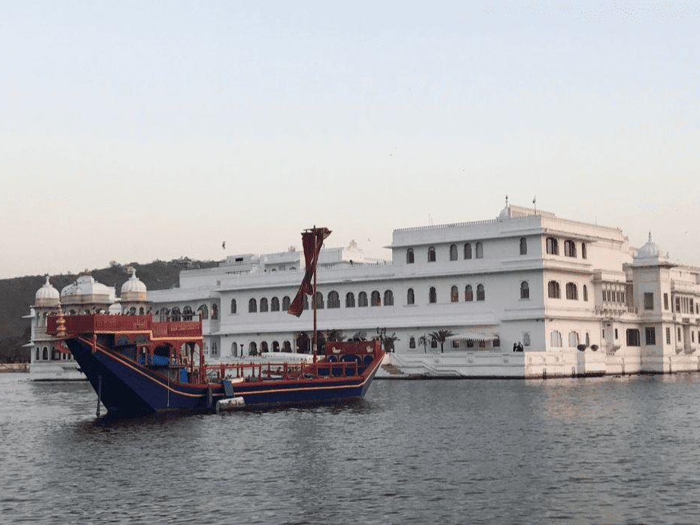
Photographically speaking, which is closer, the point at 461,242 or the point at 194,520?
the point at 194,520

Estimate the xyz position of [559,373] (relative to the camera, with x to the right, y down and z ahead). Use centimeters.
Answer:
(1412, 750, 7067)

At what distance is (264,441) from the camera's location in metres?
32.2

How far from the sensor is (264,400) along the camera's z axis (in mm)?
45166

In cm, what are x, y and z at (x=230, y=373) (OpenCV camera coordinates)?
(-839, 781, 7384)

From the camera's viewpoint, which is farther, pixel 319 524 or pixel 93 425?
pixel 93 425

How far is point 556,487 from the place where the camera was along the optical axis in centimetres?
2264

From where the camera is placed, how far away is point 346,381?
49.2 meters

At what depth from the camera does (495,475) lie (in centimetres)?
2451

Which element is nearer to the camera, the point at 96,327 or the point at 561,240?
the point at 96,327

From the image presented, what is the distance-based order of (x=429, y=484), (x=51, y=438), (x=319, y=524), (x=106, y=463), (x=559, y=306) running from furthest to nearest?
1. (x=559, y=306)
2. (x=51, y=438)
3. (x=106, y=463)
4. (x=429, y=484)
5. (x=319, y=524)

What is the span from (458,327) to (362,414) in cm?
3539

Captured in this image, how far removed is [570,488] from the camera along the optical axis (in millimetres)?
22498

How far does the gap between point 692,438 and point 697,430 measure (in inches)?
89.8

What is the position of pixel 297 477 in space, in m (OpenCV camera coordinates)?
(-1.25, 5.11, 24.94)

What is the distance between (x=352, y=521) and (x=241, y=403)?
24485mm

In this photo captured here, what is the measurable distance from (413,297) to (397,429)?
44717 millimetres

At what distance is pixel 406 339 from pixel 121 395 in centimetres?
4043

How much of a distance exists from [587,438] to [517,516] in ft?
39.6

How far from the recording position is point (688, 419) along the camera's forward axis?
36907mm

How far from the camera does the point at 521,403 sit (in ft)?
150

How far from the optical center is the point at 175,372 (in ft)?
138

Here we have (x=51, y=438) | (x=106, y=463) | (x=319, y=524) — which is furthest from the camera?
(x=51, y=438)
